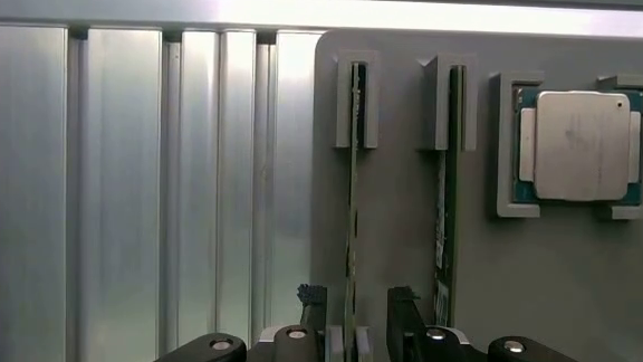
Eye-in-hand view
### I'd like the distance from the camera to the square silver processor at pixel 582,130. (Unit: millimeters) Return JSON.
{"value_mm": 171}

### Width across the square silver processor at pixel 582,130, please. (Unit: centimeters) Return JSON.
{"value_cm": 3.8}

